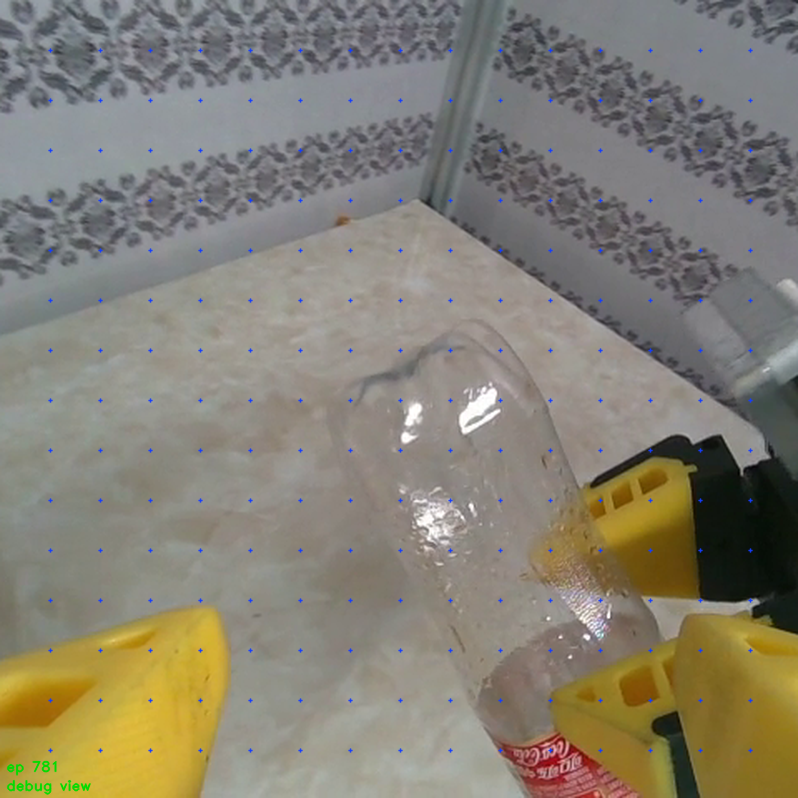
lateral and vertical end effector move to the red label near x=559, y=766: Right: 1.3 inches, down: 4.2 inches.
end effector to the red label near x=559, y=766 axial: 2.2 inches.
